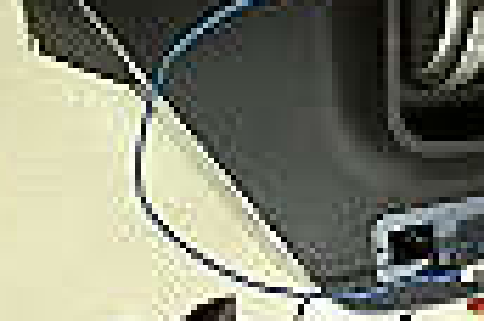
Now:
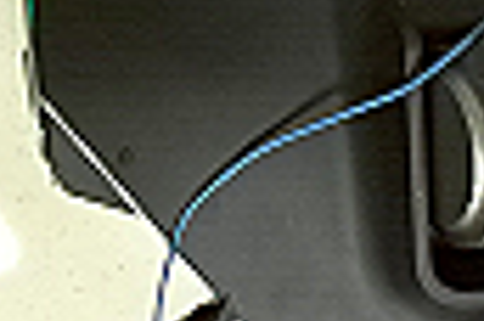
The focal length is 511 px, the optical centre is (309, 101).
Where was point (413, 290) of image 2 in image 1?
[385, 138]
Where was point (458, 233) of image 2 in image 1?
[427, 80]
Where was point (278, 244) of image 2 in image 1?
[258, 91]
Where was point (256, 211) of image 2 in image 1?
[236, 57]
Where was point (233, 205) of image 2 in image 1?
[214, 50]
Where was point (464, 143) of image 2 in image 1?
out of view
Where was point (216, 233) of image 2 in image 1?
[198, 77]
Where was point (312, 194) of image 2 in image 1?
[291, 44]
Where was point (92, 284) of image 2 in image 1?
[69, 172]
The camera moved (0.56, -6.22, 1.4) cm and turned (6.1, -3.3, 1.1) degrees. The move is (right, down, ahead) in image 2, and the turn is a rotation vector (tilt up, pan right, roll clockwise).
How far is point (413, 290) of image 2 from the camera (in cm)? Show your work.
Match in image 1: (385, 138)
Lens distortion: small
Without the rotation = (385, 138) rotated by (-6.1, 3.3, -1.1) degrees = (418, 192)
Shift in y = 192 - 290 = -98 px
Pixels from centre = 192 - 101 = 91 px
Depth = (focal length * move down - pixels from centre * move ahead) / shift = (511 * (-6.22) - 91 * 1.4) / (-98) = (-3178.42 - 127.4) / (-98) = -3305.82 / (-98) = 33.7 cm
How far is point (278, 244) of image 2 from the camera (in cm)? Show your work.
Match in image 1: (258, 91)
Lens distortion: small
Without the rotation = (258, 91) rotated by (-6.1, 3.3, -1.1) degrees = (288, 146)
Shift in y = 146 - 244 = -98 px
Pixels from centre = 146 - 101 = 45 px
Depth = (focal length * move down - pixels from centre * move ahead) / shift = (511 * (-6.22) - 45 * 1.4) / (-98) = (-3178.42 - 63) / (-98) = -3241.42 / (-98) = 33.1 cm
